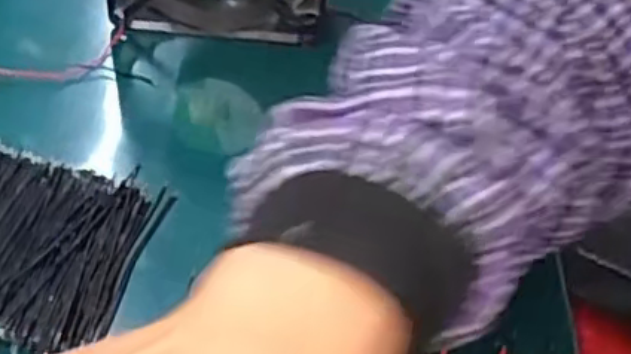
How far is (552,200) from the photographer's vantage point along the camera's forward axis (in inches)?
10.61

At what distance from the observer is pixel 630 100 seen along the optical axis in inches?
12.00

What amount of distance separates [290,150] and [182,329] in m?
0.079

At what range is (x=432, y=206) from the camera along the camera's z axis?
0.236 m

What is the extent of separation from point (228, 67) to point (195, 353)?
32.3 cm

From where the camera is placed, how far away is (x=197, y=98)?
515mm

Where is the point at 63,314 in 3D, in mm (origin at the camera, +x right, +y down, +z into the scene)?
(-103, 56, 337)

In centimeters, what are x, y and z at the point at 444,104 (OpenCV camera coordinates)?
(3.7, -2.1, 25.7)

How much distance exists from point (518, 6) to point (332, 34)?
201 mm

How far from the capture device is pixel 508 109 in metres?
0.270

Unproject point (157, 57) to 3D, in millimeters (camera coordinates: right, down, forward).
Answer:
(-93, -70, 498)

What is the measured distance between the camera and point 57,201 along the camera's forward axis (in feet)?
1.231

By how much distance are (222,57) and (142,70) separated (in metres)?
0.051

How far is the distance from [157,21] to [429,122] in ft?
0.878

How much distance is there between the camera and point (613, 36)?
303mm

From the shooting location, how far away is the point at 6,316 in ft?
1.081

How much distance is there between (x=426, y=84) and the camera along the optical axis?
0.262m
